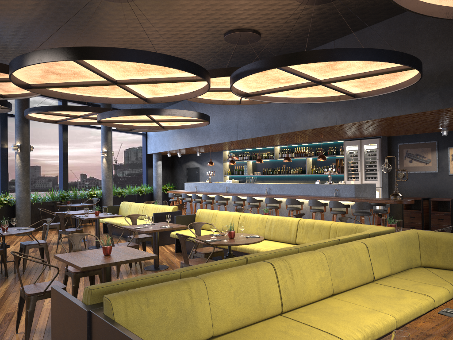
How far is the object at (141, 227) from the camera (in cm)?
701.6
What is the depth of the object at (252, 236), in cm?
578.9
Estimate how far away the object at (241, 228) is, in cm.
590.6
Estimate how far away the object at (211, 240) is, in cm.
553.5
